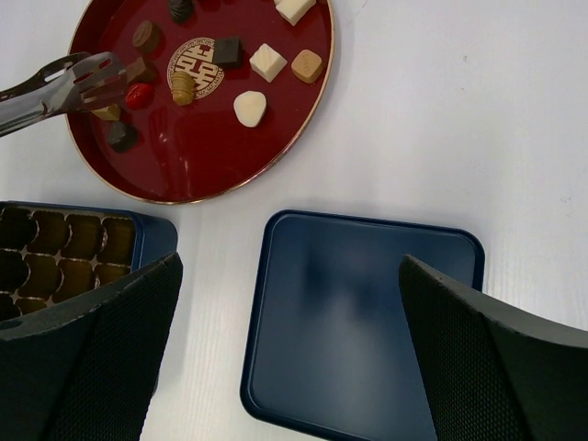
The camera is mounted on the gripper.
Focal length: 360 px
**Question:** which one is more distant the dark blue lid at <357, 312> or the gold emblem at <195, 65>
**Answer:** gold emblem

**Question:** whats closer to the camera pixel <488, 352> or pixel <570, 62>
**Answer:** pixel <488, 352>

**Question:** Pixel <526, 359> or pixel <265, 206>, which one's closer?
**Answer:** pixel <526, 359>

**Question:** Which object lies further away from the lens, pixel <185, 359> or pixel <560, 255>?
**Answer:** pixel <185, 359>

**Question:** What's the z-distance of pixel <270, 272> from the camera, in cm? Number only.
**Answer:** 33.2

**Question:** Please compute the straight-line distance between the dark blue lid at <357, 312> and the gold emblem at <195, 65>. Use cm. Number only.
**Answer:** 30.1

